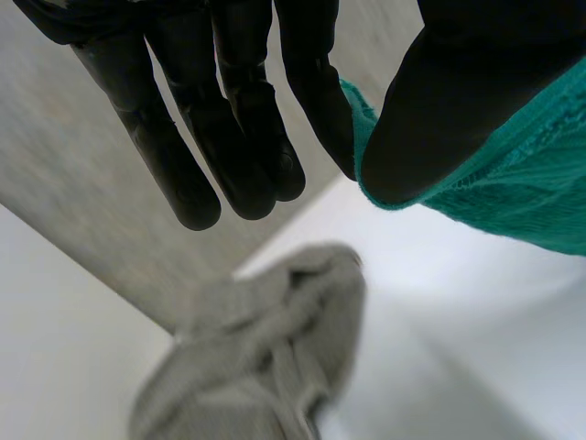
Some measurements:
depth excess of the grey cloth seen at (x=266, y=358) over the point at (x=537, y=379) (millimeters) ... 150
range to the point at (x=375, y=96) (millimeters) ... 682
the point at (x=210, y=236) vs the point at (x=69, y=294) nearer ... point at (x=69, y=294)
measured depth of the point at (x=173, y=245) (millimeters) ... 664
the point at (x=106, y=385) depth value (millimeters) ... 493
sensor-to-point at (x=333, y=358) distance (millimeters) ... 333
